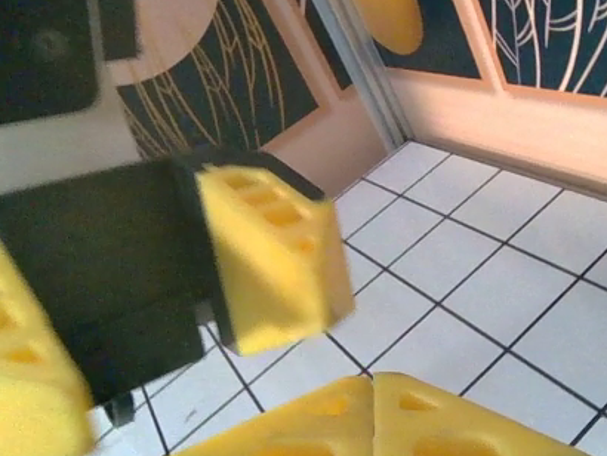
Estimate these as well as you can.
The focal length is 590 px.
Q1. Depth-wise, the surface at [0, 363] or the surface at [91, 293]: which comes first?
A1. the surface at [0, 363]

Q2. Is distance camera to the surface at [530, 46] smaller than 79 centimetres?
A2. yes

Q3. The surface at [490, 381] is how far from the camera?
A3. 49.4 centimetres

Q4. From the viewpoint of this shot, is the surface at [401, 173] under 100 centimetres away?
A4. yes

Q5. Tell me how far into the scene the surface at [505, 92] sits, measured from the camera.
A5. 65.1 centimetres

